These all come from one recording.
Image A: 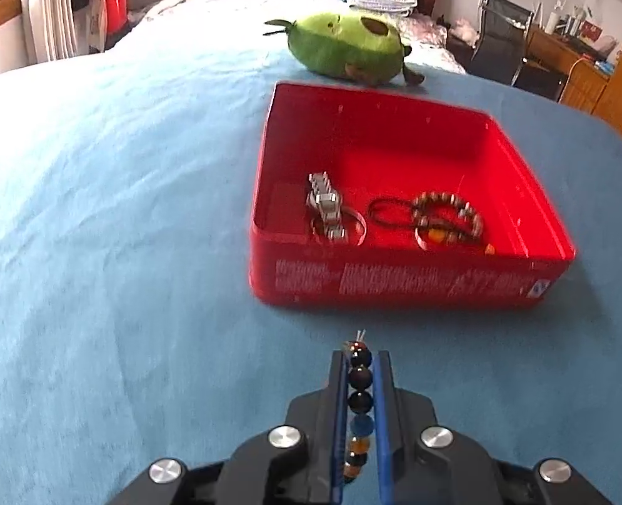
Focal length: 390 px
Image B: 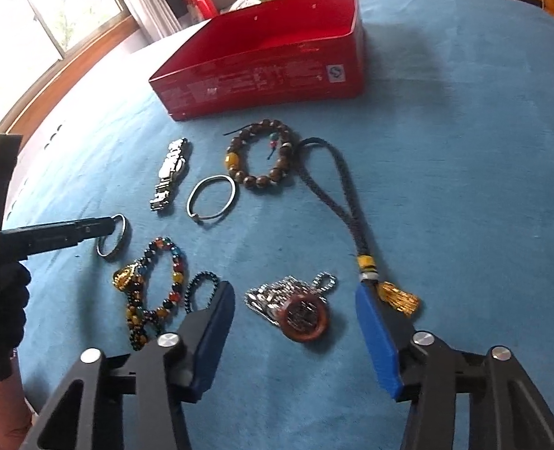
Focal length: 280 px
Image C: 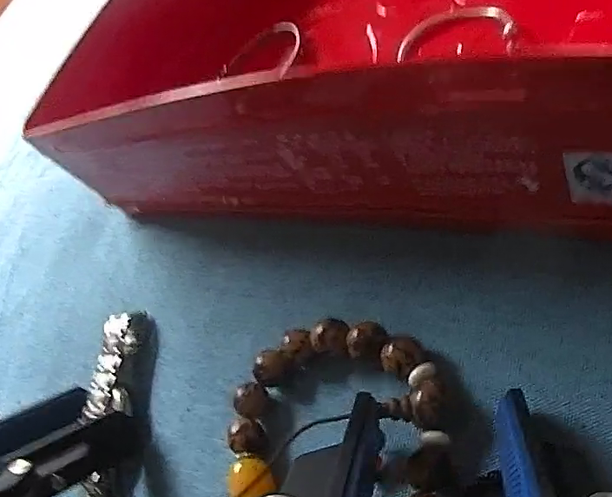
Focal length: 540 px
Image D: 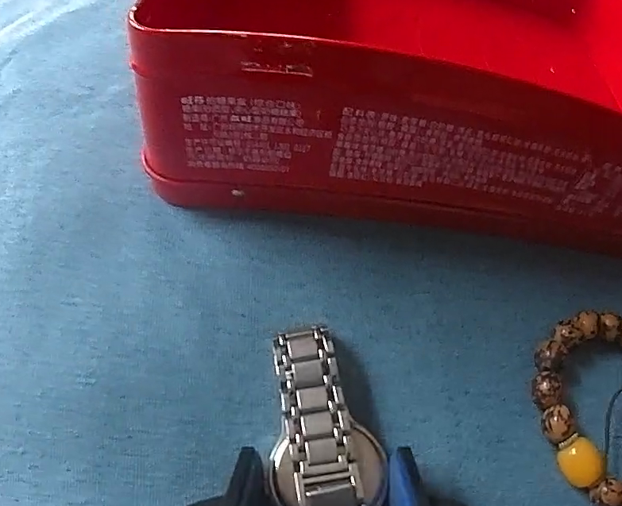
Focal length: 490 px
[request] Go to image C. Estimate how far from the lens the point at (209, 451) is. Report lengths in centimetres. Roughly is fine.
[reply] 17
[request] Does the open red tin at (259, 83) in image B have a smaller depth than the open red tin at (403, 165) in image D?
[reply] No
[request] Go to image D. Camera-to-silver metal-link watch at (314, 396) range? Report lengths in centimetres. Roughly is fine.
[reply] 12
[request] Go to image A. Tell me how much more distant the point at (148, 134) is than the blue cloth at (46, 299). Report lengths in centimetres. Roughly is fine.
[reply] 16
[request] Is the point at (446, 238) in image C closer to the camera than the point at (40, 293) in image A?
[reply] Yes
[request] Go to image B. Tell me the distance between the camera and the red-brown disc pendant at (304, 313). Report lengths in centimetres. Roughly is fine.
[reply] 16
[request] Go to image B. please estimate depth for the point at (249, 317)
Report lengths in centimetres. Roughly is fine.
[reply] 17
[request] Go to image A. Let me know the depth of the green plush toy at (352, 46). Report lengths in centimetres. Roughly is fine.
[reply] 51
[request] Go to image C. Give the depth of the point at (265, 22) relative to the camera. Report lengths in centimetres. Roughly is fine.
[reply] 27
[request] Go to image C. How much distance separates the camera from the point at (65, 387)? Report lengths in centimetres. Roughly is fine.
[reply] 22
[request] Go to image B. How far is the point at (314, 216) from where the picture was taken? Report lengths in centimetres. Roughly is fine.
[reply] 20
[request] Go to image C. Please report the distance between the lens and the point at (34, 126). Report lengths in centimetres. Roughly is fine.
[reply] 22
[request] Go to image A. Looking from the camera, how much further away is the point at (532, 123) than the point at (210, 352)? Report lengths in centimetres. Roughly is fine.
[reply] 33
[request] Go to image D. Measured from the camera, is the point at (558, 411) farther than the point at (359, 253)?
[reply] No
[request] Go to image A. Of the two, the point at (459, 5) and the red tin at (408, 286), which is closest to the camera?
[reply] red tin at (408, 286)
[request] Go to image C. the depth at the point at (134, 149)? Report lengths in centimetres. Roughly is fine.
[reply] 17
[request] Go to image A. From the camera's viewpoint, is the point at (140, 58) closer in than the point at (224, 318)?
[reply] No
